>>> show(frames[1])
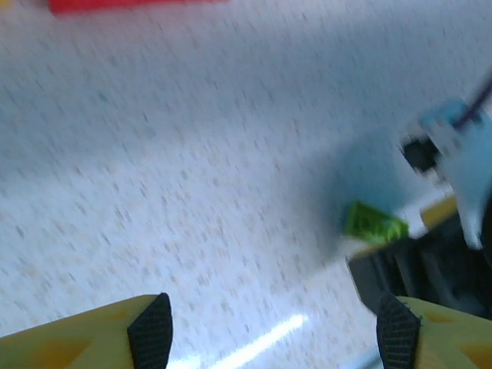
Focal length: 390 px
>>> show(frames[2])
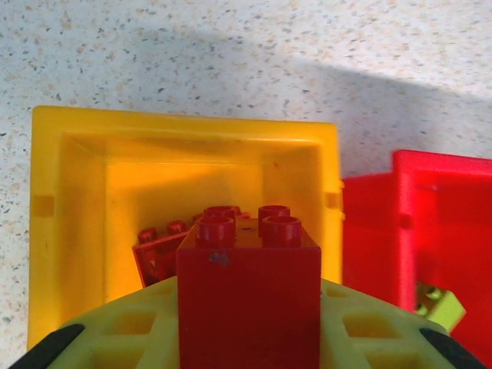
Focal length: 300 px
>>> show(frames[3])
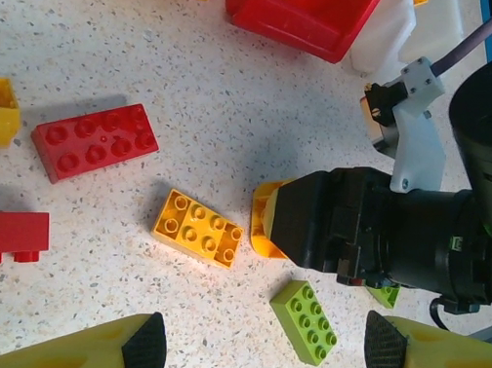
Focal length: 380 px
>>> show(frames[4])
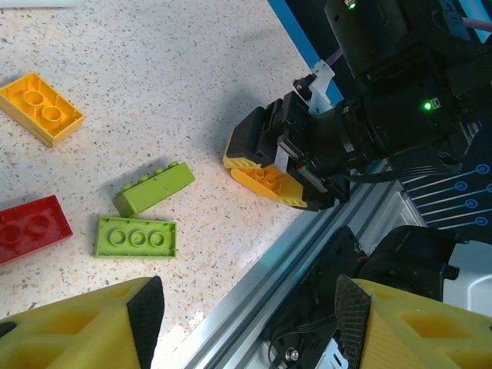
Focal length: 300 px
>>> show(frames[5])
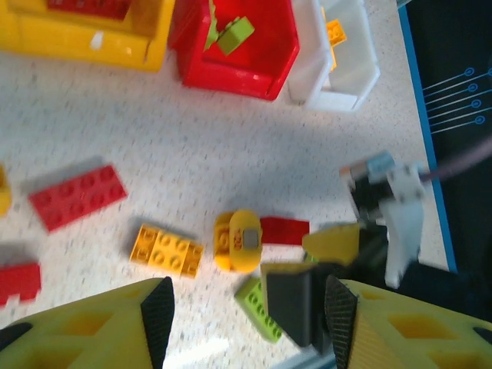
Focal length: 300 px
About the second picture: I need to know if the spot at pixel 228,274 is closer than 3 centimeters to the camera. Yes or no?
No

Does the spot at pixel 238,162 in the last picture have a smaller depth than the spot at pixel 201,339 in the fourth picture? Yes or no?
No

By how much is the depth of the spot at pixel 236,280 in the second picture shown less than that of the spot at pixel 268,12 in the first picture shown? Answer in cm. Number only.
26.1

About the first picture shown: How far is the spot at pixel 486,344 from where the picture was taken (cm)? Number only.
6.7

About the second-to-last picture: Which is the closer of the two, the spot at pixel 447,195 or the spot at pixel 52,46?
spot at pixel 52,46

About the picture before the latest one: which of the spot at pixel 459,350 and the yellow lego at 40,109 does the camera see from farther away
yellow lego at 40,109

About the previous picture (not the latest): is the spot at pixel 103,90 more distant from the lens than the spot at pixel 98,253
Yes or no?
Yes

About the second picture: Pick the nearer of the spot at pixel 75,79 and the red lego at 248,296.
red lego at 248,296

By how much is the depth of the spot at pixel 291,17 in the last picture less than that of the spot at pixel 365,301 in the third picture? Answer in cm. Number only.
5.3

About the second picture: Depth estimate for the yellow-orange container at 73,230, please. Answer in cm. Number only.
11.4

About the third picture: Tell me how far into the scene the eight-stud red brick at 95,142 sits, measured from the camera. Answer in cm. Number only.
22.5

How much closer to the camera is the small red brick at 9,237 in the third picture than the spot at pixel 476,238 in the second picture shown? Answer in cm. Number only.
2.7

